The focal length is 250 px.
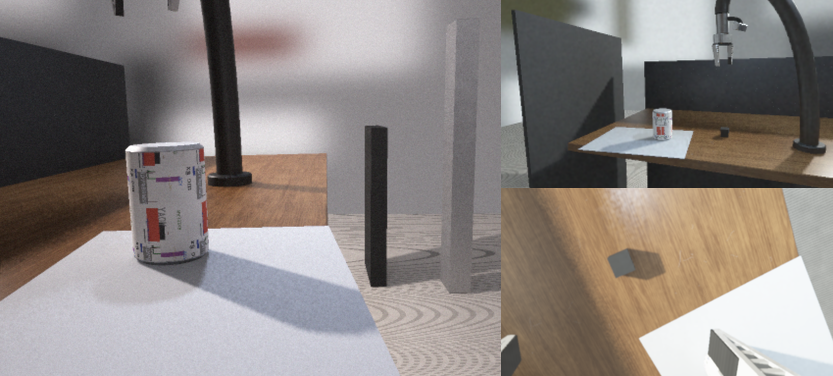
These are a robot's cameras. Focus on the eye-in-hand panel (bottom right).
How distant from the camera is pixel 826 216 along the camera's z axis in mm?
1408

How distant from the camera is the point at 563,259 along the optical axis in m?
0.375

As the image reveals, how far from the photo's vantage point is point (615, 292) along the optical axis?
1.310ft

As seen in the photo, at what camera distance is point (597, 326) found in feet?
1.333

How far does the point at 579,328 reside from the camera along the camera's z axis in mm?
401

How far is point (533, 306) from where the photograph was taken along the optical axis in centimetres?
38.1

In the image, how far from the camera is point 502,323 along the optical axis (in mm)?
377
